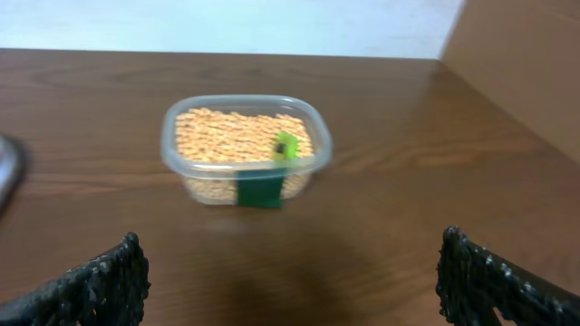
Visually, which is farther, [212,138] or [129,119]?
[129,119]

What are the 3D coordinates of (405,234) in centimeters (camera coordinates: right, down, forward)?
(12.3, 7.6, 30.4)

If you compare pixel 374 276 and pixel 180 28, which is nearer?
pixel 374 276

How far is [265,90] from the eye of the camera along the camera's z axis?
0.497 m

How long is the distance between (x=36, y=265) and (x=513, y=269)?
31.4cm

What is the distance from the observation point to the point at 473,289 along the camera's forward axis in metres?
0.072

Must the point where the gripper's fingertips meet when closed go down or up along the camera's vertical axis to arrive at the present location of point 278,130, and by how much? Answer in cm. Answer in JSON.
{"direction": "up", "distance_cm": 6.9}

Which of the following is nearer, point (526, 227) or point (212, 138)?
point (212, 138)

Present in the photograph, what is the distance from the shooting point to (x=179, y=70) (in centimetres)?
51.6

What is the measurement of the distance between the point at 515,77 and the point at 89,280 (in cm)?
68.2

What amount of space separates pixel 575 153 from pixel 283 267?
1.643ft

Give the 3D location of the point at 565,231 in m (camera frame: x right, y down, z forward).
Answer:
(0.317, 0.080, 0.332)

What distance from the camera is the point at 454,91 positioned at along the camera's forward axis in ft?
1.928

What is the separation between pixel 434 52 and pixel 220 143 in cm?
62.6

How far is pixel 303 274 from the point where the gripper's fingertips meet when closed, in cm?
17.8

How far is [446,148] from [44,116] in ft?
1.821

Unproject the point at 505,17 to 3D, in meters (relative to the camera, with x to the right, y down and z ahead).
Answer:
(0.405, -0.268, 0.541)

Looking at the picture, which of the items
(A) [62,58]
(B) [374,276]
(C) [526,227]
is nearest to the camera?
(B) [374,276]

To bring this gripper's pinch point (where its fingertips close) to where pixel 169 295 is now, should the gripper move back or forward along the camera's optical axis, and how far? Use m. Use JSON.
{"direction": "forward", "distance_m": 0.138}

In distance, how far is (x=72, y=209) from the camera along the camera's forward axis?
281 millimetres

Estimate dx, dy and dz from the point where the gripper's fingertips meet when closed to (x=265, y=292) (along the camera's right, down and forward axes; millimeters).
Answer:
(-17, 74, 148)

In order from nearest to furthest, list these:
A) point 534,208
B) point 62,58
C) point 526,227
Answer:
point 526,227 < point 534,208 < point 62,58

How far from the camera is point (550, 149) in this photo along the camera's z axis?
464 mm

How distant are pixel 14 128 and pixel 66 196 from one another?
152 mm

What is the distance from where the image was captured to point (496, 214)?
13.44 inches

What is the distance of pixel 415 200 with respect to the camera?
0.343 meters

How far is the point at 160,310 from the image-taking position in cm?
22.4
